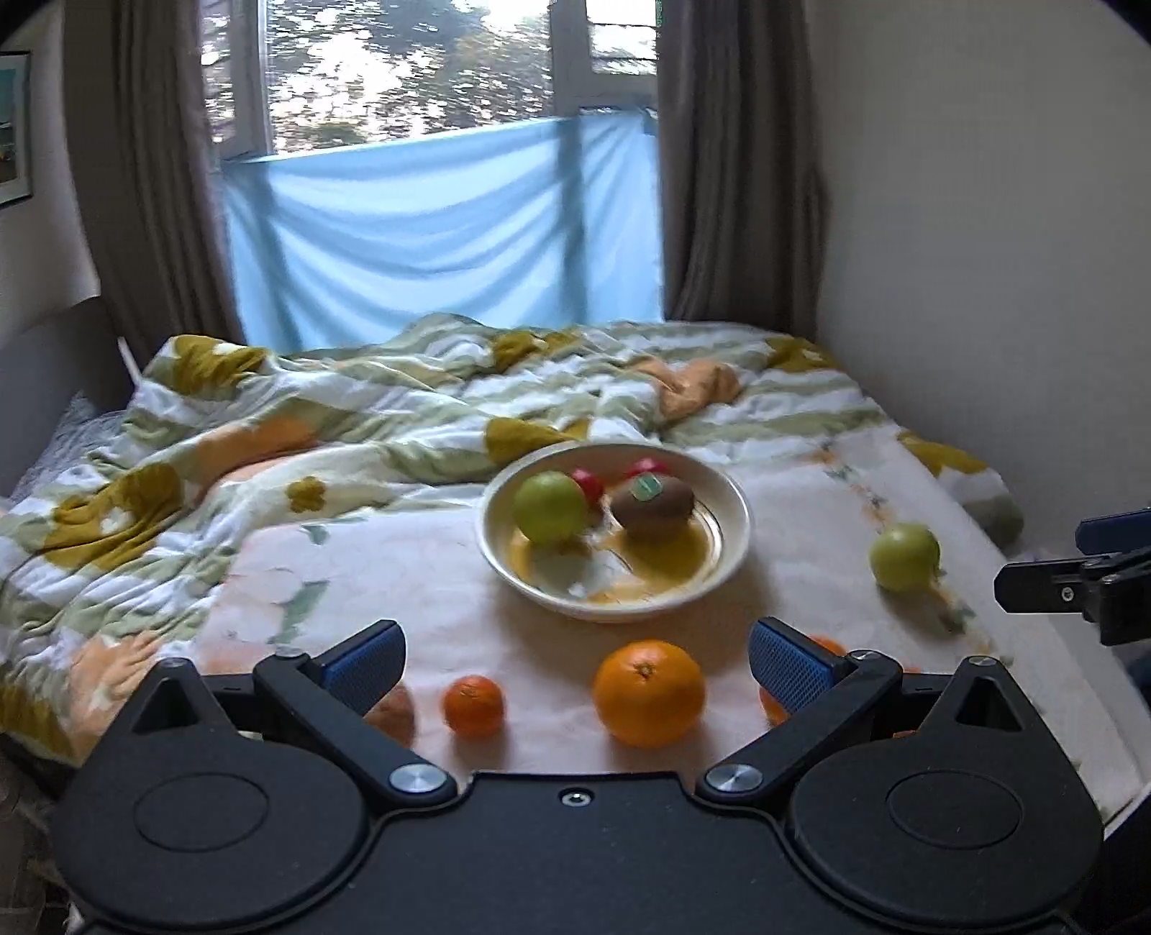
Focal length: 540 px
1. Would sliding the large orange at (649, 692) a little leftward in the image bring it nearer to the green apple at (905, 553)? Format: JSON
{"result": "no"}
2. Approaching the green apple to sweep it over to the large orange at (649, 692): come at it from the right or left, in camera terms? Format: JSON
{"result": "right"}
